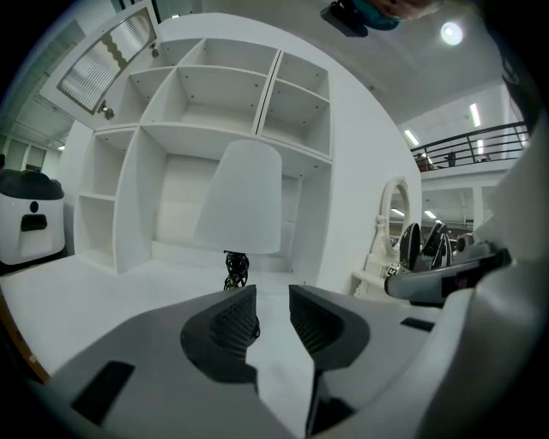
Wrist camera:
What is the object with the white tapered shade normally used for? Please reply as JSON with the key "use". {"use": "lighting up a room or desk"}
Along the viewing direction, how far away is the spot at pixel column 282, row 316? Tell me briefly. I'd say 326 mm.
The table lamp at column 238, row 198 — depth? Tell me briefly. I'd say 175 mm.
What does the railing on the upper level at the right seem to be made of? Dark-painted metal
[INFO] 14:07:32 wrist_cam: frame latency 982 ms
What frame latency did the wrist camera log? The wrist camera logged a frame latency of 982 ms.
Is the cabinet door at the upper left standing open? Yes, the cabinet door at the upper left is swung open.
